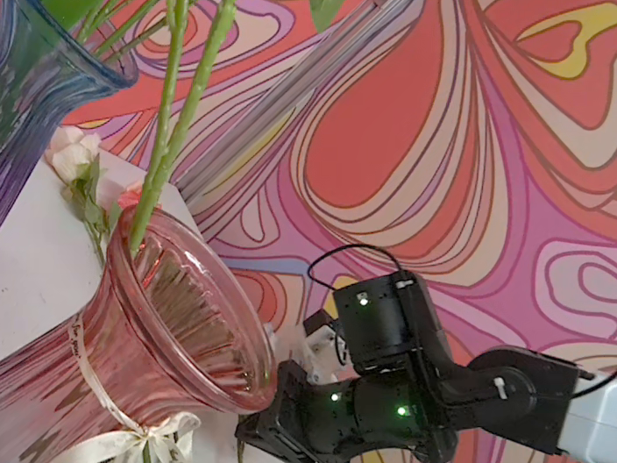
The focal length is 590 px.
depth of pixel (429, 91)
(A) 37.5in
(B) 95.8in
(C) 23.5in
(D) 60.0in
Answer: (A) 37.5in
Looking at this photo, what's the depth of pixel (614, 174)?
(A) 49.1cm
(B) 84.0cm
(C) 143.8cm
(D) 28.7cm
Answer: (B) 84.0cm
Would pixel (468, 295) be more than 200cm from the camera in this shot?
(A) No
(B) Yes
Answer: (A) No
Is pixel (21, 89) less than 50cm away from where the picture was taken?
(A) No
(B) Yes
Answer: (B) Yes
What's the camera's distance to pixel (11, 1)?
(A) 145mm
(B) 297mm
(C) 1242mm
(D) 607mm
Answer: (B) 297mm
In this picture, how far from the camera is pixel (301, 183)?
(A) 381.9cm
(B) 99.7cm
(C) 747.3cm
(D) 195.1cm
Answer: (B) 99.7cm
